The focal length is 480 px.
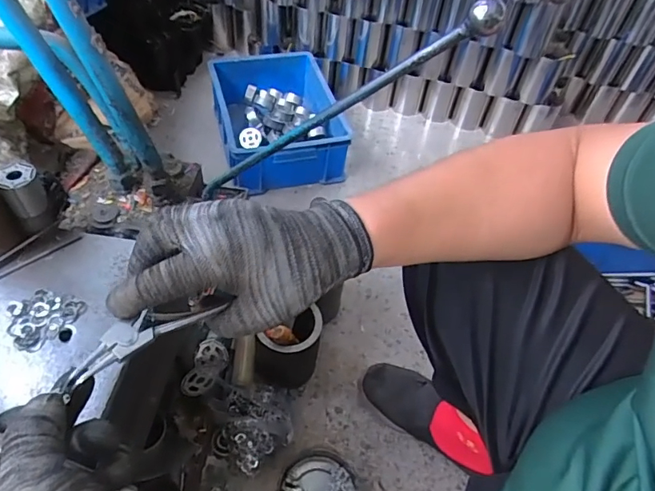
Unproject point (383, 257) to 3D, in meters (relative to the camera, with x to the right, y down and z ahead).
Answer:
(0.043, 0.010, 0.372)

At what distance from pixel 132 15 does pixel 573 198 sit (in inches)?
53.49

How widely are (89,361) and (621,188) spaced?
1.278 ft

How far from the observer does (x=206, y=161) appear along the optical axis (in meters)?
1.267

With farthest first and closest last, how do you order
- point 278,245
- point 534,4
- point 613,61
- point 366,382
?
point 613,61, point 534,4, point 366,382, point 278,245

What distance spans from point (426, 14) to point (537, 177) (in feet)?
3.273

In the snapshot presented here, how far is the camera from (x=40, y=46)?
49.6 centimetres

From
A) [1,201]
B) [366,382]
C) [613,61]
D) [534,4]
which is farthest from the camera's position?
[613,61]

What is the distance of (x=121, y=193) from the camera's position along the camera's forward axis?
25.61 inches

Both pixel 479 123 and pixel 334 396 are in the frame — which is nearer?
pixel 334 396

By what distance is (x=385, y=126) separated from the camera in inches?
55.39

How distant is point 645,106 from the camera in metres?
1.389

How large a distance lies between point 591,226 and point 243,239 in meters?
0.298

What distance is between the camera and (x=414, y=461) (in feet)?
2.650

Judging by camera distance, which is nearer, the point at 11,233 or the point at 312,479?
the point at 11,233

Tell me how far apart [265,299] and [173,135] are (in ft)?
3.613

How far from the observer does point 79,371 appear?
11.31 inches

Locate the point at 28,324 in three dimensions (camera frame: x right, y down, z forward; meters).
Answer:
(-0.274, 0.072, 0.428)

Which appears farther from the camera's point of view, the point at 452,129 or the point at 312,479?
the point at 452,129

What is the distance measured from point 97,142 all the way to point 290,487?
589 millimetres

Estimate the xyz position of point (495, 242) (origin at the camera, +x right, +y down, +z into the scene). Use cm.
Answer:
(14.2, -0.2, 41.0)

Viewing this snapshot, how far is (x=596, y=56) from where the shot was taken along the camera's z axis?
132.8 cm

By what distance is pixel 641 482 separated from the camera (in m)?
0.287
